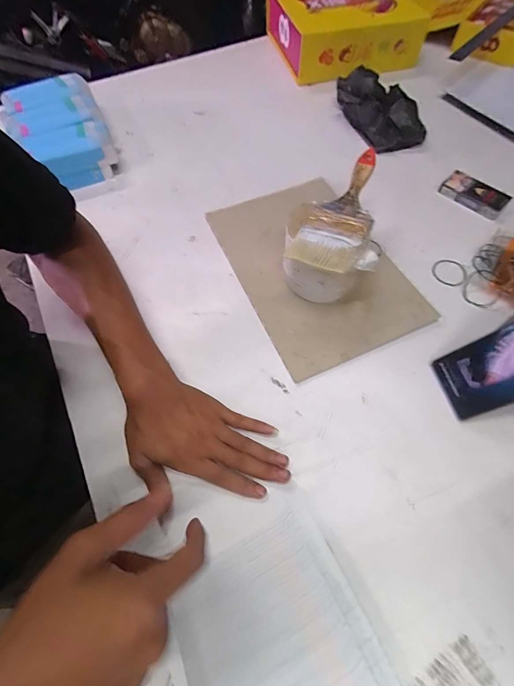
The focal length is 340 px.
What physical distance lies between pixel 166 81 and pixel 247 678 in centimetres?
100.3

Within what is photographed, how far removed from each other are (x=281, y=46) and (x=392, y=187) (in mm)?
521

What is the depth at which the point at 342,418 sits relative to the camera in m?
0.389

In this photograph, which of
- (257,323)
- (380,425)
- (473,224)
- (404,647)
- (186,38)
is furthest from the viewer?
(186,38)

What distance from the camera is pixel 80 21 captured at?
1.503 meters

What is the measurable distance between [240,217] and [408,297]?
279mm

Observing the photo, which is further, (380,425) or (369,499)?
(380,425)

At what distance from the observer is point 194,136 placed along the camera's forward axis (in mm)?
665

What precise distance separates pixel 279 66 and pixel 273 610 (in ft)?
3.313

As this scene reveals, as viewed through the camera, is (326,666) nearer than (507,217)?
Yes

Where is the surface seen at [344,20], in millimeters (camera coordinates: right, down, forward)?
(174, -644, 682)

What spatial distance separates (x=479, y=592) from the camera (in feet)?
1.030

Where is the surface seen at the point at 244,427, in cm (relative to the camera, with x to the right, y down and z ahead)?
(-1.4, 9.3, 38.0)

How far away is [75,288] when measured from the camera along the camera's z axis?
1.247ft

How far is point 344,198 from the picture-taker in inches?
16.58

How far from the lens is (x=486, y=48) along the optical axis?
0.709 metres

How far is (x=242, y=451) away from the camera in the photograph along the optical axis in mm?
356

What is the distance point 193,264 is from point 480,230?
0.429 meters

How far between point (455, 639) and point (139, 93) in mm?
970

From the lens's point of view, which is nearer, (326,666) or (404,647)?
(326,666)

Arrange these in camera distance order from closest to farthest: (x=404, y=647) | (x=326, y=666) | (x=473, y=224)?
(x=326, y=666), (x=404, y=647), (x=473, y=224)

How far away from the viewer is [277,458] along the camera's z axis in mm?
357

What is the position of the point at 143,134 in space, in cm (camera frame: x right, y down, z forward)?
(-22.0, -40.4, 66.2)
